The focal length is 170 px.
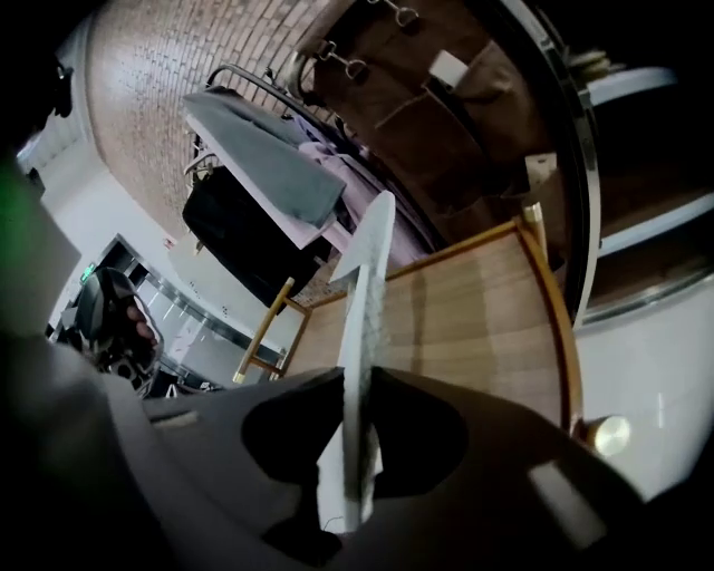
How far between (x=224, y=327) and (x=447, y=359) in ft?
9.01

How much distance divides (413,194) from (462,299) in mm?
227

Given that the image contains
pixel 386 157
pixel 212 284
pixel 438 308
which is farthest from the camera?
pixel 212 284

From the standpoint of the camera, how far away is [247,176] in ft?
0.94

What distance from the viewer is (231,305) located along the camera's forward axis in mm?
1427

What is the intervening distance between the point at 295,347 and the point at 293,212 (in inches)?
16.48

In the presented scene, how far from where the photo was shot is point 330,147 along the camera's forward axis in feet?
1.22

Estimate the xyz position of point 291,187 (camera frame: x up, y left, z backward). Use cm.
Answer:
(18.9, 13.1, -29.0)

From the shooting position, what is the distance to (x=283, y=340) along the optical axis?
192.4 cm

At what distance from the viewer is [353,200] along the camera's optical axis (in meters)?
0.39

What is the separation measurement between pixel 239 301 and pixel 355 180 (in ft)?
5.47

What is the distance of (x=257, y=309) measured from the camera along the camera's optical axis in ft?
5.15

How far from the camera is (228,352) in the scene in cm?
199.5

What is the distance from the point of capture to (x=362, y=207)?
0.39 metres

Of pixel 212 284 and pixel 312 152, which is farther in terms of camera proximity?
pixel 212 284

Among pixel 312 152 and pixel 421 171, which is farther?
pixel 312 152

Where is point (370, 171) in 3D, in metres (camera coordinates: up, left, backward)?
(0.308, -0.032, -0.405)

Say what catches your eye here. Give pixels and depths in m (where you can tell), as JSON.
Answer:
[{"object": "slipper", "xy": [364, 336]}, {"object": "handle bar", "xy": [262, 329], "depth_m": 0.490}, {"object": "brick wall", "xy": [145, 68]}, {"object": "cart shelf", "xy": [481, 313], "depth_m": 0.178}]
